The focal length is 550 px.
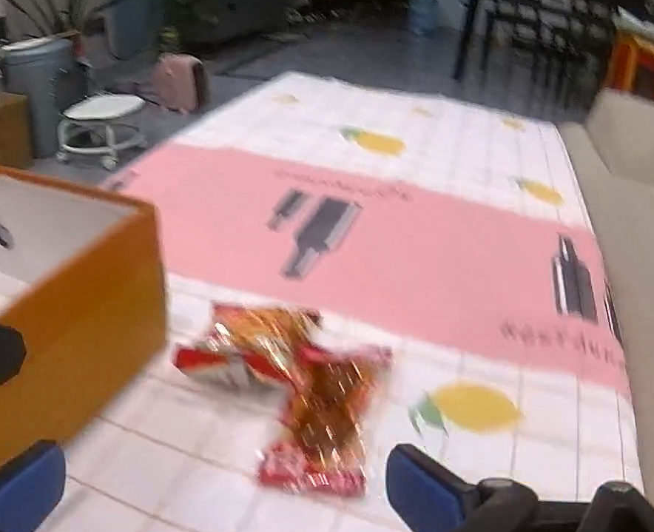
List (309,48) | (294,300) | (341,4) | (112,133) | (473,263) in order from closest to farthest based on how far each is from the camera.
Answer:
(294,300)
(473,263)
(112,133)
(309,48)
(341,4)

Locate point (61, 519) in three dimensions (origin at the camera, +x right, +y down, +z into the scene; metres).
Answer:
(-0.144, 0.141, 0.258)

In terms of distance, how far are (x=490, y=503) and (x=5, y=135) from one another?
180.8 centimetres

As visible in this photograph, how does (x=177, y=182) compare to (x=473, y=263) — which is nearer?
(x=473, y=263)

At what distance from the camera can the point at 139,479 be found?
11.46 inches

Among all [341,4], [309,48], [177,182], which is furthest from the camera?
[341,4]

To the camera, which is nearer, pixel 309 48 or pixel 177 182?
pixel 177 182

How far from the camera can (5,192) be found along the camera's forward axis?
0.36 meters

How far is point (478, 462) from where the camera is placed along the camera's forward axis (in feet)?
1.08

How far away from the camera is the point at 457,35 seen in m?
4.43

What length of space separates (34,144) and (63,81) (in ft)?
0.77

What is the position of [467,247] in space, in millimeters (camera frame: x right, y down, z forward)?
(145, -20, 556)

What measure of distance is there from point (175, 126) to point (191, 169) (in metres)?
1.43

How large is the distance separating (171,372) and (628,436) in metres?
0.34

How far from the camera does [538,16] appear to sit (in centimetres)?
329.1

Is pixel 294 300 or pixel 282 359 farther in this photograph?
pixel 294 300

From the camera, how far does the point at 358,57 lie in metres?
3.39

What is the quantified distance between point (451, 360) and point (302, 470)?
161 mm

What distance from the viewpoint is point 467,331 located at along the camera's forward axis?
1.449 ft

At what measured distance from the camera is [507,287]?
501mm

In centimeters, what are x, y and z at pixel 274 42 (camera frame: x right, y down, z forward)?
(-31.4, -156.5, 363.8)

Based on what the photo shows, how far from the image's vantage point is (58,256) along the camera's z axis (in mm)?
373

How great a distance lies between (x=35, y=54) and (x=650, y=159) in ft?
5.58
